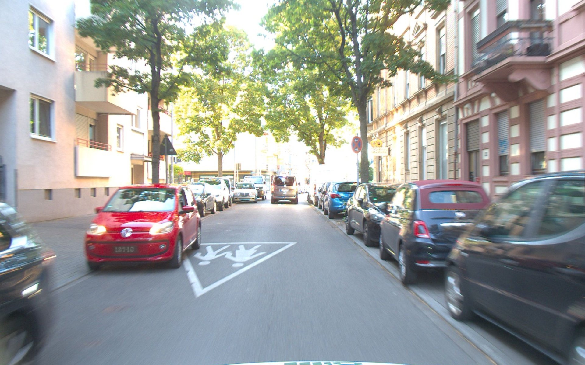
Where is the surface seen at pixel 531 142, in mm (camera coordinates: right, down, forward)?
(6555, -983, 13771)

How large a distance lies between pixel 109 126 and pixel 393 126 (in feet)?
51.3

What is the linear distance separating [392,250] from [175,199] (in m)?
4.53

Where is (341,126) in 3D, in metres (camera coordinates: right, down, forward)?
(3.36, -3.87, 37.39)

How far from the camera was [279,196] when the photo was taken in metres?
33.2

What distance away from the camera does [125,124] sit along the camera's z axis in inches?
1002

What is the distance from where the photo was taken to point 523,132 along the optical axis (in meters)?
13.9

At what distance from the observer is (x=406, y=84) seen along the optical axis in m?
27.1

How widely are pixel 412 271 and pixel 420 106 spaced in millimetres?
18038

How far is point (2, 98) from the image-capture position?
15.1 m

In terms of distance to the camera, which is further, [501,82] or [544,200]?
[501,82]

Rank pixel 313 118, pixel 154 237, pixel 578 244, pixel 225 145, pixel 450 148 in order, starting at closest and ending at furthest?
pixel 578 244 < pixel 154 237 < pixel 450 148 < pixel 225 145 < pixel 313 118

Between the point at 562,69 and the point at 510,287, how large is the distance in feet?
30.9

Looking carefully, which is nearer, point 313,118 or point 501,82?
point 501,82

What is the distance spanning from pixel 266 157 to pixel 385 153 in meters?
46.1

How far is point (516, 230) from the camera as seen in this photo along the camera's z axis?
4398mm

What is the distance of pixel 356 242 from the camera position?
40.9 feet

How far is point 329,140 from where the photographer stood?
37.3m

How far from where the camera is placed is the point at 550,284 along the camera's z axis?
368 centimetres

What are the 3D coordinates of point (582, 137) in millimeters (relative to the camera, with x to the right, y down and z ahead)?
(6383, -904, 11029)

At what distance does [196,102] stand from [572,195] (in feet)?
124

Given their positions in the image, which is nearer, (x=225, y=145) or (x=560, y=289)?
(x=560, y=289)

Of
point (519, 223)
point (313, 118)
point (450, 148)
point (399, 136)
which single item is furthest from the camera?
point (313, 118)
